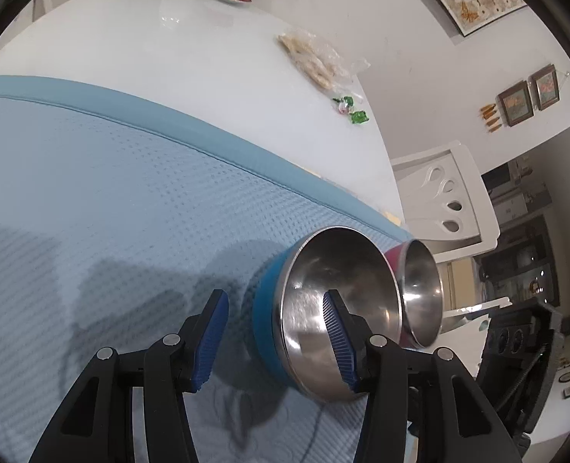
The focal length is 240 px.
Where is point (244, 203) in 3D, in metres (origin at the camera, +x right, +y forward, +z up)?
(-0.033, 0.191, 0.023)

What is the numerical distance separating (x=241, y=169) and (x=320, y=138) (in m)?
0.162

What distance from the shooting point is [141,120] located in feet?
0.504

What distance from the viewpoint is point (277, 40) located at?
38.9 centimetres

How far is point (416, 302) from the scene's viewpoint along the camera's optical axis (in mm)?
243

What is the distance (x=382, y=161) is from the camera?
1.387 ft

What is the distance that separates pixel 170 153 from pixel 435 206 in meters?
0.678

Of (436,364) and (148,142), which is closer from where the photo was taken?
(436,364)

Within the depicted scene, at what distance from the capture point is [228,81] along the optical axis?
0.809 ft

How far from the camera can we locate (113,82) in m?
0.153

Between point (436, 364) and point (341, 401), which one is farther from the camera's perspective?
point (341, 401)

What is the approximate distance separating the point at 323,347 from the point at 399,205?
1.084 feet

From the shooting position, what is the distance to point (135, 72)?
6.78 inches

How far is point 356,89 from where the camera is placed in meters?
0.532

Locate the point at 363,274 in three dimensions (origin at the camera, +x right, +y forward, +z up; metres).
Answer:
(0.062, 0.178, -0.034)

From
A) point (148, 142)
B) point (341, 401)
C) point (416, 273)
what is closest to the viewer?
point (341, 401)

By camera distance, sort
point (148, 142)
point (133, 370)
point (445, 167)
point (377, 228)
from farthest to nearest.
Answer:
point (445, 167) > point (377, 228) > point (148, 142) > point (133, 370)

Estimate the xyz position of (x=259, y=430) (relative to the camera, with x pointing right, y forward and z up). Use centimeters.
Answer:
(-1.7, 13.1, -15.2)

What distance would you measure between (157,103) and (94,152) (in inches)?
3.43

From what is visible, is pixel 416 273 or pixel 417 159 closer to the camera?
pixel 416 273

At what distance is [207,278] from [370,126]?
47.7 cm

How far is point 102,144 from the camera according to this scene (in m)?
0.130

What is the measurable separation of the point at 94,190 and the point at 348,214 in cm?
25.3
